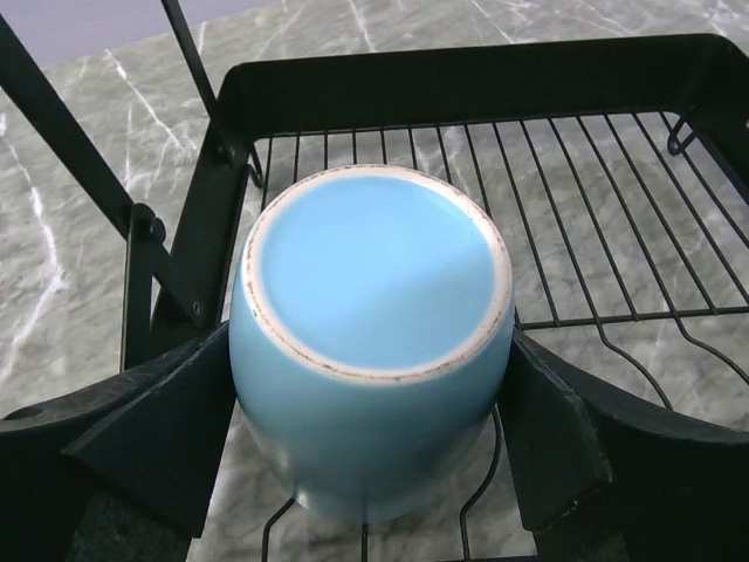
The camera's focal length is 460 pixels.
Determine the 3D coordinates of the light blue cup in the camera frame, defined as x right, y forward, z up, and express them in centimeters. -> -0.2, 9.8, -0.6
